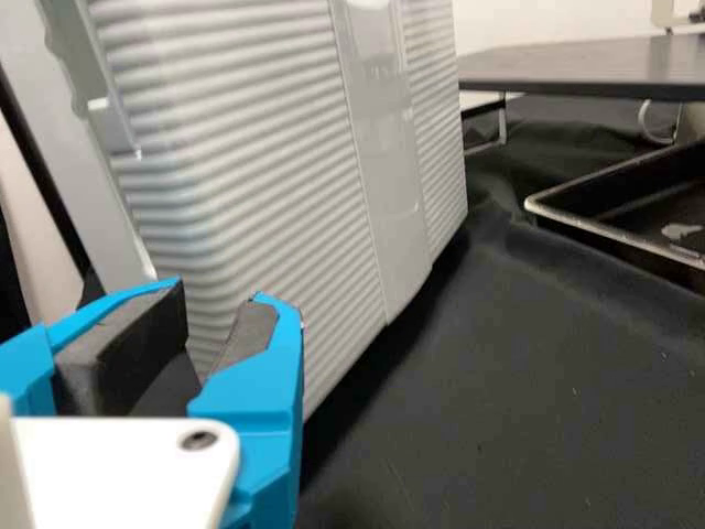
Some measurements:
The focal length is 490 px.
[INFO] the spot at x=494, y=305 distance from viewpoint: 15.2 inches
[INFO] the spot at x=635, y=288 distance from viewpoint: 14.0 inches
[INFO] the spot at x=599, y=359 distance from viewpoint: 12.2 inches
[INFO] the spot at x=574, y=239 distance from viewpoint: 16.6 inches
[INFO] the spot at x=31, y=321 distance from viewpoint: 39.6 inches
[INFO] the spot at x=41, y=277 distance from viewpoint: 39.6 inches
